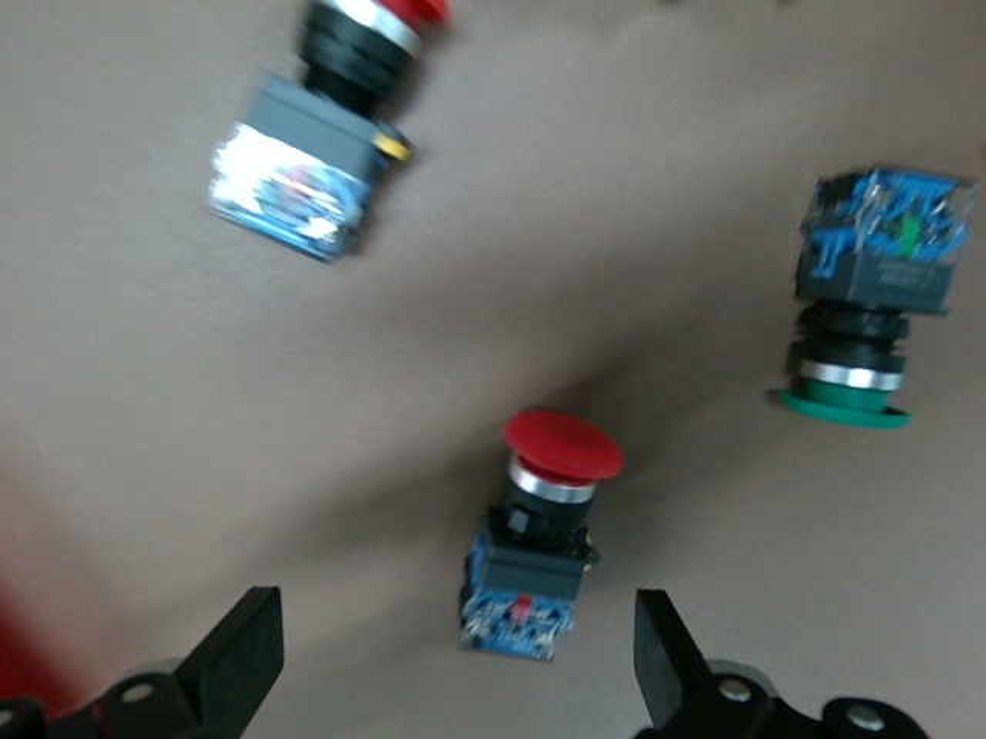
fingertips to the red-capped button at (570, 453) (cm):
5.3
